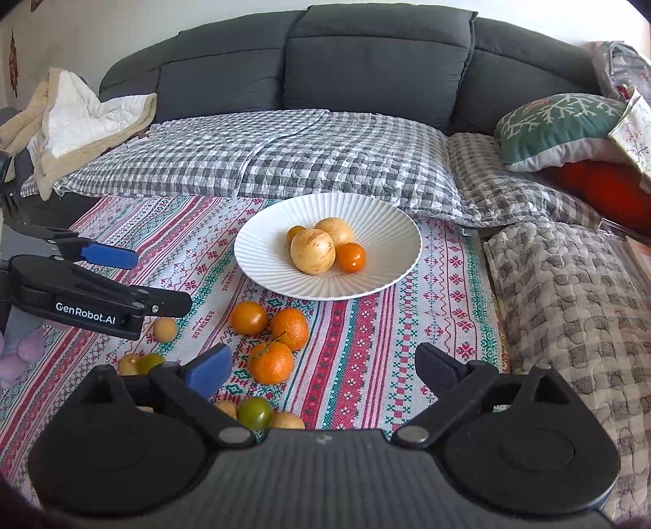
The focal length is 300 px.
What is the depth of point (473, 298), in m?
0.305
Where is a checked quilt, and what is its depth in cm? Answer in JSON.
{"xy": [305, 158], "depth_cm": 49.0}
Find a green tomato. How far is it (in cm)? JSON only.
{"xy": [254, 413], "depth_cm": 20.5}
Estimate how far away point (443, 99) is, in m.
0.715
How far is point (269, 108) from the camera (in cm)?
91.1
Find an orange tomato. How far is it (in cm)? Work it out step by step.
Location: (351, 252)
Edges: (345, 243), (357, 272)
Size in the image = √((357 - 345)² + (272 - 243)²) = 31 px
Physical size ≈ 3.3 cm
Depth = focal length × physical size / size in the image = 300 × 3.3 / 31 = 31.9 cm
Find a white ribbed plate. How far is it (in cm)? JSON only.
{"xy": [387, 243], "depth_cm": 35.3}
